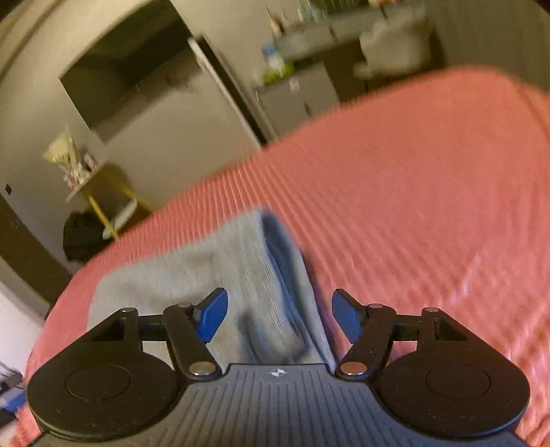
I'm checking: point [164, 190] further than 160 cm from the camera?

yes

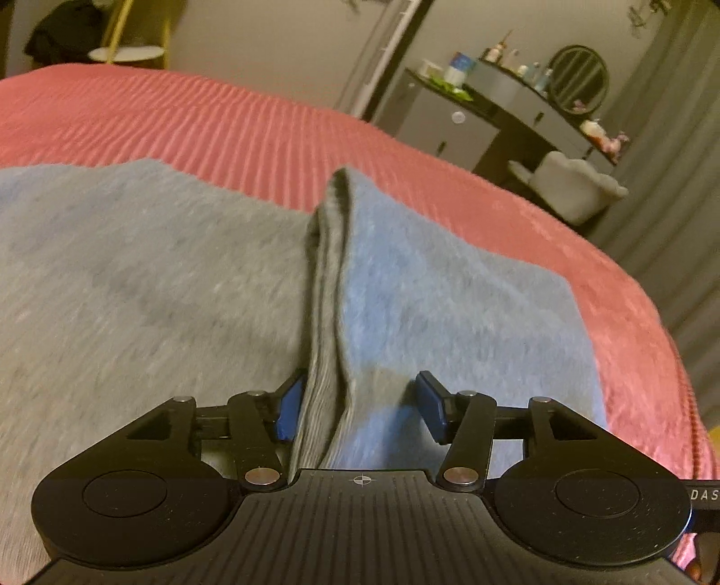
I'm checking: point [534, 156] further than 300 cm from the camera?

no

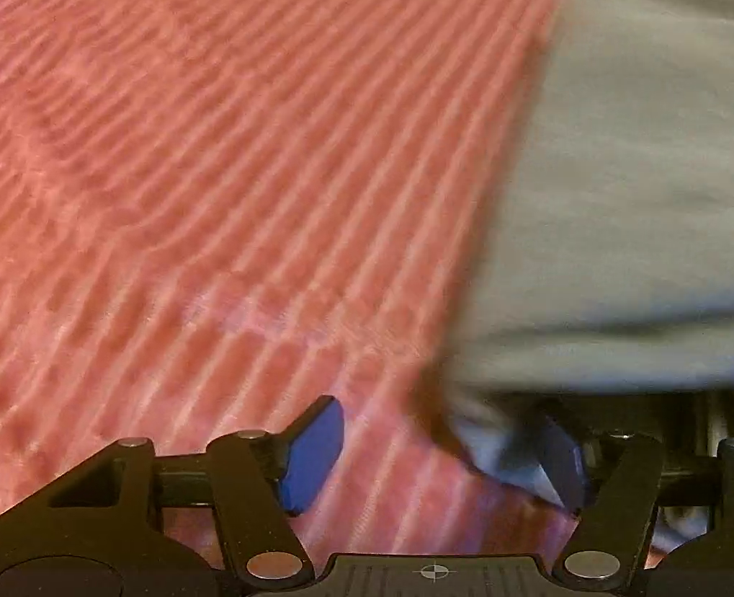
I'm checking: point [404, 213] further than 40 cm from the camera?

no

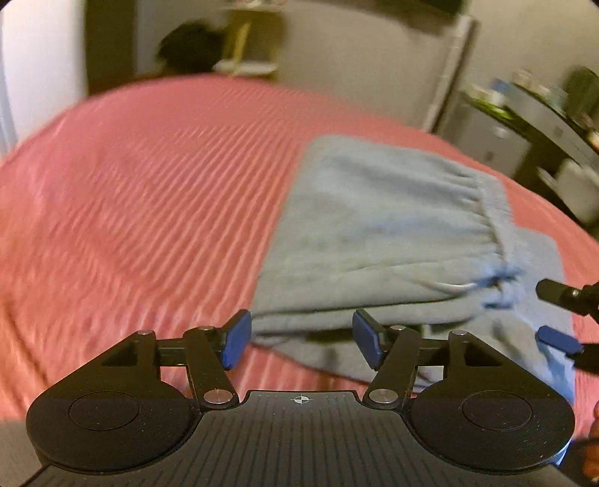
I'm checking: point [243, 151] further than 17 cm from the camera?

yes

